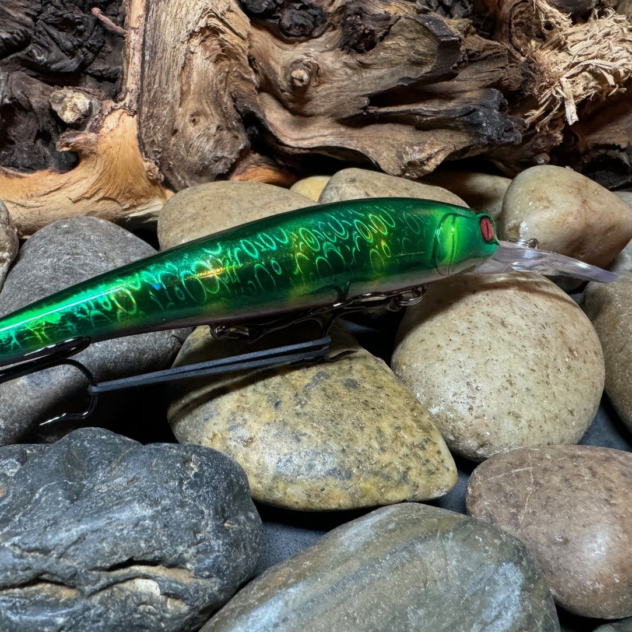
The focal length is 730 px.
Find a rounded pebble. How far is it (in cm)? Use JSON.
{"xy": [501, 363], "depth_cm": 15.2}
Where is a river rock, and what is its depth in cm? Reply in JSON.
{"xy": [315, 428], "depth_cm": 13.8}
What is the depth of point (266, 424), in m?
0.139
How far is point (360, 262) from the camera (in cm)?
14.0
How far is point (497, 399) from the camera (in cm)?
14.8
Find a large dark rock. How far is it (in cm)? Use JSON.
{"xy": [104, 359], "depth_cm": 14.7}
